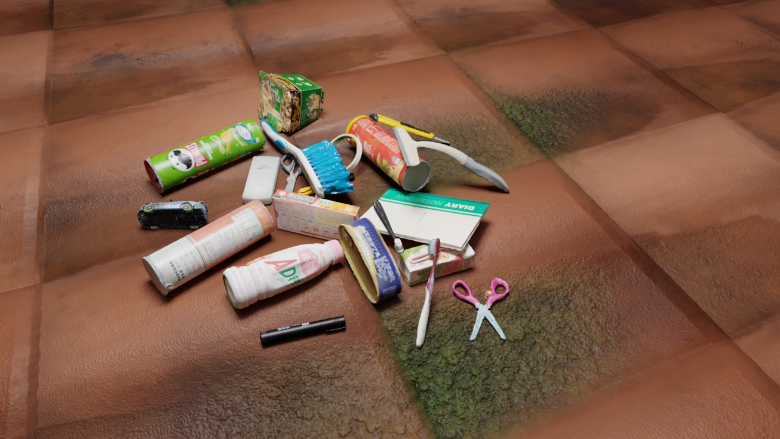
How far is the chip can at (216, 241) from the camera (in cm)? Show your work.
Edge pixels: (151, 278), (268, 210)
Real span across the line of sight ≈ 23.1 cm
Span in pixels = sqrt((268 - 151)^2 + (278 - 210)^2) = 135 px
Focal length ≈ 560 px
Depth = focal length * real span / span in pixels = 560 * 23.1 / 135 = 95.8 cm
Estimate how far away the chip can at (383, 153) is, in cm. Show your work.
Edge pixels: (348, 123), (426, 184)
Real span across the line of sight ≈ 20.1 cm
Span in pixels = sqrt((426 - 348)^2 + (184 - 123)^2) = 99 px
Depth = focal length * real span / span in pixels = 560 * 20.1 / 99 = 113.7 cm
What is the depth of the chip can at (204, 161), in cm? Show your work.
Edge pixels: (149, 178), (260, 128)
Real span across the line of sight ≈ 24.7 cm
Span in pixels = sqrt((260 - 149)^2 + (178 - 128)^2) = 122 px
Depth = focal length * real span / span in pixels = 560 * 24.7 / 122 = 113.4 cm
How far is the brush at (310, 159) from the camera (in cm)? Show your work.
Edge pixels: (262, 129), (362, 146)
Real span across the line of sight ≈ 20.7 cm
Span in pixels = sqrt((362 - 262)^2 + (146 - 129)^2) = 101 px
Depth = focal length * real span / span in pixels = 560 * 20.7 / 101 = 114.8 cm
